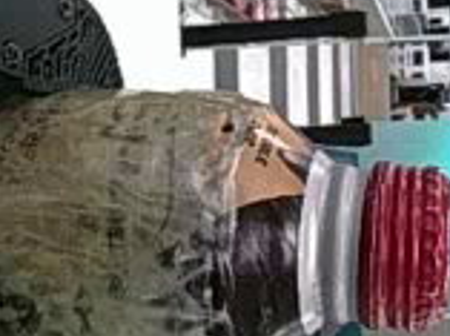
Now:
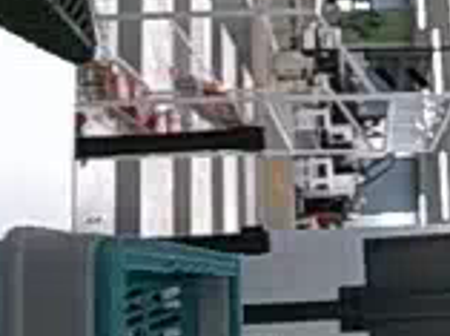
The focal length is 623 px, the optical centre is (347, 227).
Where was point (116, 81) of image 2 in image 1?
out of view
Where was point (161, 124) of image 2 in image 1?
[259, 12]
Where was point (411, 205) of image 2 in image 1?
out of view
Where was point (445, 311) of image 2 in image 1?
out of view
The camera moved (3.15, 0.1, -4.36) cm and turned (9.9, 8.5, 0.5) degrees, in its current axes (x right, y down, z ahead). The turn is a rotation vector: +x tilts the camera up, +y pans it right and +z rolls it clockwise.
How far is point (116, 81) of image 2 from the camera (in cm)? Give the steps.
In image 1: out of view, so can't triangulate
Depth by eye ≈ 188.2 cm
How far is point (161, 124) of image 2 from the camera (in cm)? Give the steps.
In image 1: (259, 12)
Lens distortion: small
Without the rotation = (259, 12) rotated by (-9.9, -8.5, -0.5) degrees = (166, 123)
Disparity in x = 166 - 161 = 5 px, too small to triangulate
Depth by eye ≈ 222.8 cm
